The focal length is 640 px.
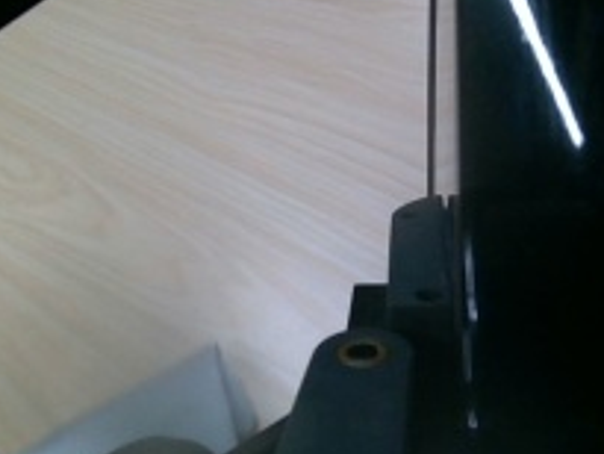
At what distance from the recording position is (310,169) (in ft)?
1.27

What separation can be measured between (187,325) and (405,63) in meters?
0.22

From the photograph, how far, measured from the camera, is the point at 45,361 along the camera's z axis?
36.0 cm

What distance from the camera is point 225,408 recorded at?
0.29 meters

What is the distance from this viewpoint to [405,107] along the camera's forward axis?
397mm

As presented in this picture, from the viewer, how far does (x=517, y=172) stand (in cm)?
5.8

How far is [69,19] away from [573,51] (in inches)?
23.63

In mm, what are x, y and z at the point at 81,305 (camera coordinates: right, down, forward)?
(-118, 42, 378)

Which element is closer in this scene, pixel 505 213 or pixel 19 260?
pixel 505 213

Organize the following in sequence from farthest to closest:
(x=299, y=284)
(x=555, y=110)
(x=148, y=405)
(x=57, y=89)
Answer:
1. (x=57, y=89)
2. (x=299, y=284)
3. (x=148, y=405)
4. (x=555, y=110)

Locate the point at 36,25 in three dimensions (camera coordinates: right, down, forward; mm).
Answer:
(-225, -176, 598)

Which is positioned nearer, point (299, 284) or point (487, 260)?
point (487, 260)

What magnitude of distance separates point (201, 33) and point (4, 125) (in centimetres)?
15.8

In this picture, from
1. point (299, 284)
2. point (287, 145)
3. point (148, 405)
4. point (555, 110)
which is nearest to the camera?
point (555, 110)

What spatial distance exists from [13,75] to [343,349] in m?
0.55

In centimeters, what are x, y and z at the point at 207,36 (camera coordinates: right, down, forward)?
(-7.0, -14.7, 51.2)

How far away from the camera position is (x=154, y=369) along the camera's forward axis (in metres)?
0.34

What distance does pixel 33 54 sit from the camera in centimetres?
56.8

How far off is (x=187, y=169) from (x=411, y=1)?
205 mm

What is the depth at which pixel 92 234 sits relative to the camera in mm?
410

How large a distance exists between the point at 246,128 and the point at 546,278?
15.09 inches

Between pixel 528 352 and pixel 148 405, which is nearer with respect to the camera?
pixel 528 352

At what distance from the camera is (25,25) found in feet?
1.98
